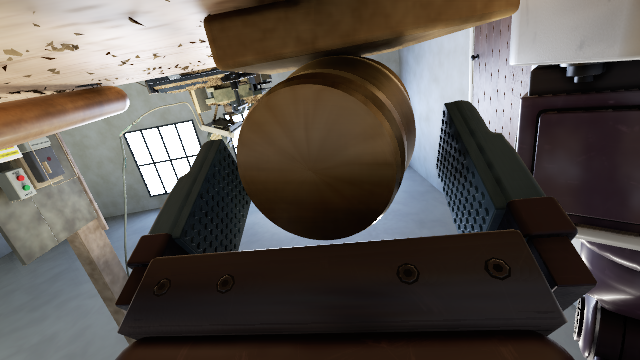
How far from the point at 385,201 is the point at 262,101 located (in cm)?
5.7

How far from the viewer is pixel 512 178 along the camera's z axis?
0.077 meters

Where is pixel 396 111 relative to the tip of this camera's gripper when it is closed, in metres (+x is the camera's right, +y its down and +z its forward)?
(0.024, -0.014, -0.023)

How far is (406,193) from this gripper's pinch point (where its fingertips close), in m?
4.733

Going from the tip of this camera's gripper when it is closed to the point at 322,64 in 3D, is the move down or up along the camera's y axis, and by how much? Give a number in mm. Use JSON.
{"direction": "up", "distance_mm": 40}

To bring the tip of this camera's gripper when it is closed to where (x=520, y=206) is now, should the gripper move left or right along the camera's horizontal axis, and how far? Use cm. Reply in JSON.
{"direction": "right", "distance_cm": 4.5}

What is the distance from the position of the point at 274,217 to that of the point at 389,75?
0.272 ft

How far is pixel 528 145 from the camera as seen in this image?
0.208 meters

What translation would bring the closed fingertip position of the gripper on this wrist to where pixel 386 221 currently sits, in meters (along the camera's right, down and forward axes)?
(0.942, 0.604, 3.799)

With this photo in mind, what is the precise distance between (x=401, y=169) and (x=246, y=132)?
2.39 inches

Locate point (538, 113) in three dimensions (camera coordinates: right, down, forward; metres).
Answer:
(0.156, -0.047, 0.197)

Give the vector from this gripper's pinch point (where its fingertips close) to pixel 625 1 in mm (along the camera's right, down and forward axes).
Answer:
(142, -74, 2)

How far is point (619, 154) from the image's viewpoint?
0.573ft

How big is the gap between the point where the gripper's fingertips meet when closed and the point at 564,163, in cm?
17.9

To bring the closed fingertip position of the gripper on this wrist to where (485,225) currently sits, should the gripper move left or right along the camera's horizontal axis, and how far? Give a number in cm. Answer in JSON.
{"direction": "right", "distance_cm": 4.3}

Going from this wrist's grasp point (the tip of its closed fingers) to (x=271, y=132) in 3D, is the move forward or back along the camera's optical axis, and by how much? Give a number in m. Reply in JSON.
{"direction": "back", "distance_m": 0.029}

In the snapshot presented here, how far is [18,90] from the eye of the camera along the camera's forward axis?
0.601 ft

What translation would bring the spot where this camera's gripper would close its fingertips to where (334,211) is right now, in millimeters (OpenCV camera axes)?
(0, 25, -23)

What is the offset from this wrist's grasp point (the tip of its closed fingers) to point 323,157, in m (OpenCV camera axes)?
(-0.005, 0.004, -0.031)

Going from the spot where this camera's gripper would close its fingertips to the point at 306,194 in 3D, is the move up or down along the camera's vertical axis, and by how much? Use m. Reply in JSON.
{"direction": "down", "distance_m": 0.018}
